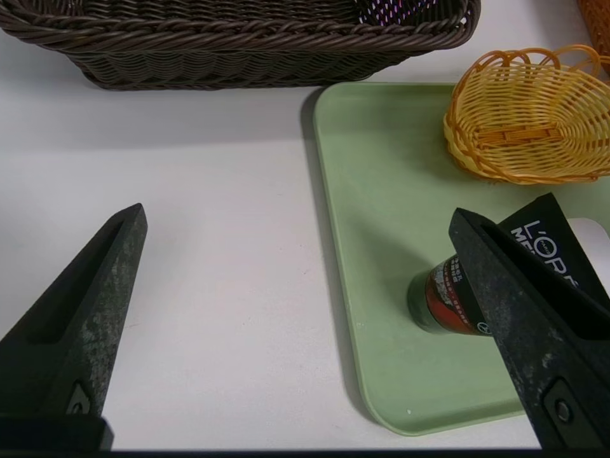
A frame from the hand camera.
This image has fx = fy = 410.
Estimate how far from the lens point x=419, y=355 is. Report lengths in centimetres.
30.2 cm
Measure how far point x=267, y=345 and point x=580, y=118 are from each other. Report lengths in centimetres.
33.7 cm
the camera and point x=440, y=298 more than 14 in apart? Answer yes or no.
no
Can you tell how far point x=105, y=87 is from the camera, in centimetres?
29.2 cm
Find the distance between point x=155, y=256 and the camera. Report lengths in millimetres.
273 mm
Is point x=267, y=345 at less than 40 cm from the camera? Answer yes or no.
yes
